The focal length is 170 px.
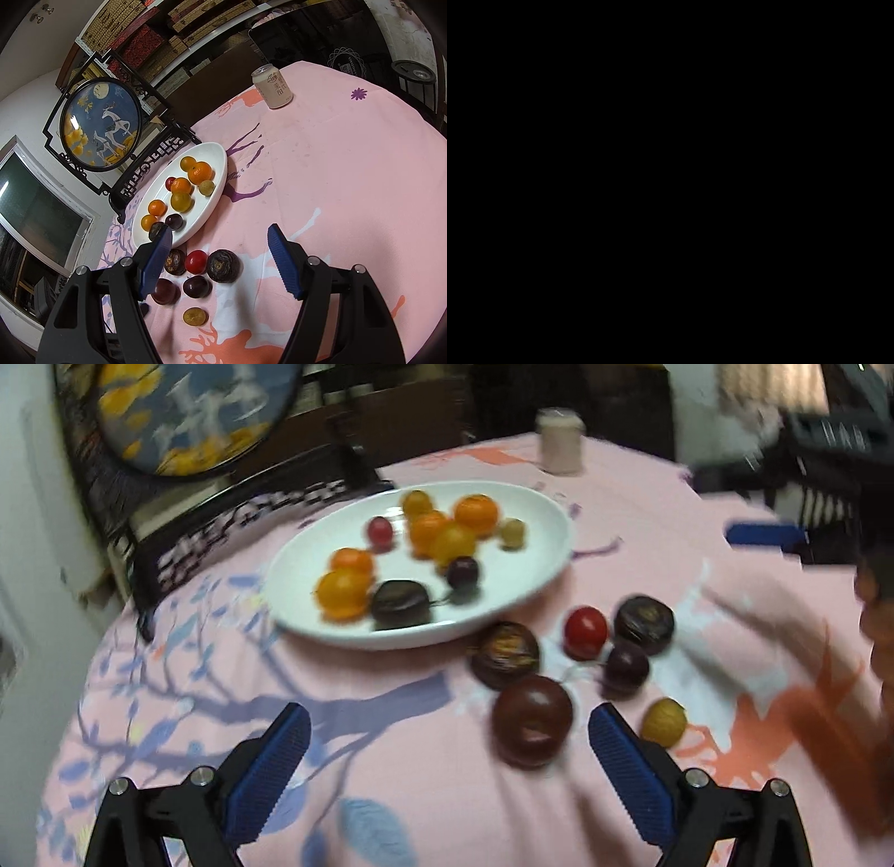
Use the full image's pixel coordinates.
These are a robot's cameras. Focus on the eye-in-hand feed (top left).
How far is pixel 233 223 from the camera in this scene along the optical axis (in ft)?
0.75

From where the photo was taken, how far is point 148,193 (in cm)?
41.0

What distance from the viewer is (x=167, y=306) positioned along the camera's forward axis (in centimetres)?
19.5

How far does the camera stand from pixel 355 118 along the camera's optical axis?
0.18 meters

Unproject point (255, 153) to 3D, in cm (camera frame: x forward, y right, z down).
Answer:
(28.7, 5.9, -5.1)

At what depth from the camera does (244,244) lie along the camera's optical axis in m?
0.20

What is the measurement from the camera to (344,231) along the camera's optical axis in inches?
4.98

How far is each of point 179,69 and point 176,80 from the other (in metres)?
0.08

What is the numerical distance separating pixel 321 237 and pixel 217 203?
0.17 m

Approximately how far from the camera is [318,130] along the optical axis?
8.68 inches

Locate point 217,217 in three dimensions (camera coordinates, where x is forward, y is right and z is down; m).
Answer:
(0.251, -0.005, 0.052)

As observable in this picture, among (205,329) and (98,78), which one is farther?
(98,78)

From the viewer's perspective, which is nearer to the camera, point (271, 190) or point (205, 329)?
point (205, 329)

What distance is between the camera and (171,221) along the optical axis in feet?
0.86

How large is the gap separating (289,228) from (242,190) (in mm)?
103

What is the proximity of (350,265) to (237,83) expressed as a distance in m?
1.15

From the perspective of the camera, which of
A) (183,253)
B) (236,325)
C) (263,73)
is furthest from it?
(263,73)
